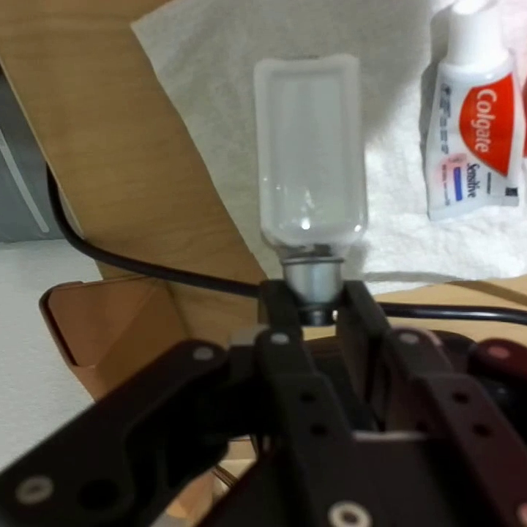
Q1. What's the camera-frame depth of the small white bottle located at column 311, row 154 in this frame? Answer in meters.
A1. 0.155 m

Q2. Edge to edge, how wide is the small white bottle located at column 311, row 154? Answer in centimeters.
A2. 3.1 cm

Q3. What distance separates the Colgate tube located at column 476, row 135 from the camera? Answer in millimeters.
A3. 213 mm

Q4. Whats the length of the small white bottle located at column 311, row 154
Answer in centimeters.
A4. 7.6 cm

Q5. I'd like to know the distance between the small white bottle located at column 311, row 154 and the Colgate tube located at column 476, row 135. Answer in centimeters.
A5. 9.7 cm

